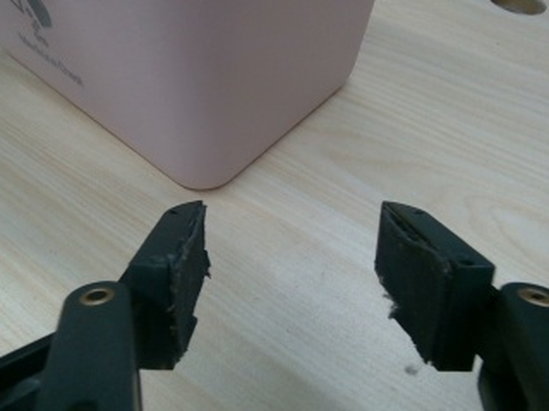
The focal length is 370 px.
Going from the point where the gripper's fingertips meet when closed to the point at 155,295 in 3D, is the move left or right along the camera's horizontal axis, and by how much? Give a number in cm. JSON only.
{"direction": "left", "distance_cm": 2.6}

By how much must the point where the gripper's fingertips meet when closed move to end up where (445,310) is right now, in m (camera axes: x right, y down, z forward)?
(0.029, 0.014, -0.040)

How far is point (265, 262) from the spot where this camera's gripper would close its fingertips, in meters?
0.06

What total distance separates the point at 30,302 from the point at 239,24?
13.5 cm

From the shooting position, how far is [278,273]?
6.48 inches

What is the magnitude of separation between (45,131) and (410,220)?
7.89 inches

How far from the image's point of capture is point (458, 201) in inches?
7.80

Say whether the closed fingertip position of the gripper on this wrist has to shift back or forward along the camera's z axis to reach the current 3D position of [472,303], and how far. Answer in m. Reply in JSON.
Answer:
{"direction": "back", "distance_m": 0.040}

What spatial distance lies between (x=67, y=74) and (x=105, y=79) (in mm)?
42

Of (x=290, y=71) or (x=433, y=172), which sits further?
(x=433, y=172)

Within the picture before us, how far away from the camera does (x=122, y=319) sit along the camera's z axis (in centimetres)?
5.8

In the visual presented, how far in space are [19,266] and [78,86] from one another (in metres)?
0.10

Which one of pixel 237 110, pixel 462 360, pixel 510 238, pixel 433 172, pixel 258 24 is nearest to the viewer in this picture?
pixel 462 360

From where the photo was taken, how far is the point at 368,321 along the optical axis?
6.13 inches

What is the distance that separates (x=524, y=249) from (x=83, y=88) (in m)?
0.23

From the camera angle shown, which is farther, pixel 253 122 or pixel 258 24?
pixel 253 122

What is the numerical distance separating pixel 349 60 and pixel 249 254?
0.14 m

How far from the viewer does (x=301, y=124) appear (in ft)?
0.73

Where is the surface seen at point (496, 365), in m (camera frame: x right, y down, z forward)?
(0.039, 0.028, 0.067)

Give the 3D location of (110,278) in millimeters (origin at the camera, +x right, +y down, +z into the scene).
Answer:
(-69, 31, 155)

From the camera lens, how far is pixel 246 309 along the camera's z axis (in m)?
0.15

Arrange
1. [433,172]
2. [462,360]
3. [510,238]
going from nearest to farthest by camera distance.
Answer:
[462,360] < [510,238] < [433,172]

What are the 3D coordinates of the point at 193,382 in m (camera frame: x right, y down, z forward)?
(-0.030, 0.065, 0.135)

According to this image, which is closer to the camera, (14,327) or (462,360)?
(462,360)

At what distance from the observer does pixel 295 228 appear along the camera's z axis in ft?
0.59

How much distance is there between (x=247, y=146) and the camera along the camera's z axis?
0.18 m

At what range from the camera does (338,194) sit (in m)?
0.19
